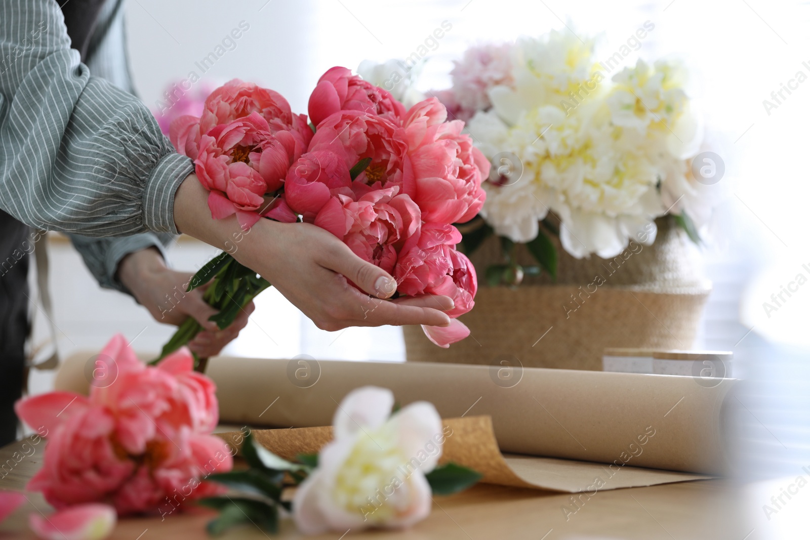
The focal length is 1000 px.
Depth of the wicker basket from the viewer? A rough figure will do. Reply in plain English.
From the viewpoint of this photo, the wicker basket is 111cm away.
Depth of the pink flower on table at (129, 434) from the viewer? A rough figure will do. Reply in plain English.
From the viewpoint of this photo, the pink flower on table at (129, 434) is 62cm away.
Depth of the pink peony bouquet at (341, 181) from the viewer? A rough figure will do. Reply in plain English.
From the viewpoint of this photo, the pink peony bouquet at (341, 181) is 76cm away.
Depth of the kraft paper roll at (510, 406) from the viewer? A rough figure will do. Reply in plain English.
From the viewpoint of this photo, the kraft paper roll at (510, 406) is 88cm away.
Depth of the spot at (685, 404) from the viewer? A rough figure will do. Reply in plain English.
From the viewpoint of this photo, the spot at (685, 404) is 81cm away.
